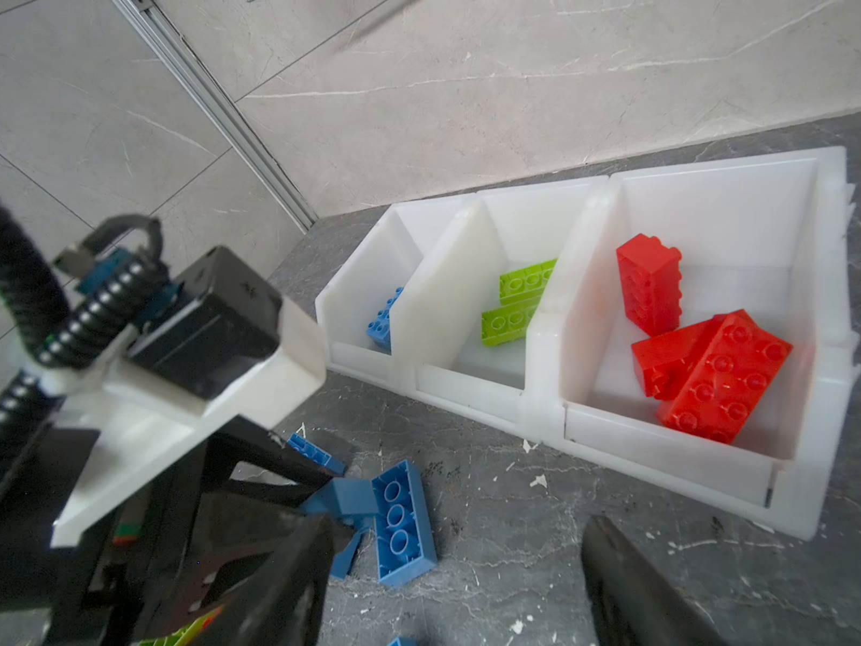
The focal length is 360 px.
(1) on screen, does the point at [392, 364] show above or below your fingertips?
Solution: In the photo, the point at [392, 364] is above the fingertips.
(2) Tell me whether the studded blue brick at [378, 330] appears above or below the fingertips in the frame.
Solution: The studded blue brick at [378, 330] appears above the fingertips in the frame.
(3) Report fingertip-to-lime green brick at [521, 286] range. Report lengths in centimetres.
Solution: About 25.4 centimetres straight-line.
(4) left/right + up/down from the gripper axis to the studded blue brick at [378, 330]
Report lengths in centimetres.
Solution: It's 7.8 centimetres to the left and 8.7 centimetres down in the gripper's frame.
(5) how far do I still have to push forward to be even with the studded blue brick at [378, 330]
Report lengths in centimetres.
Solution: Approx. 26.7 centimetres.
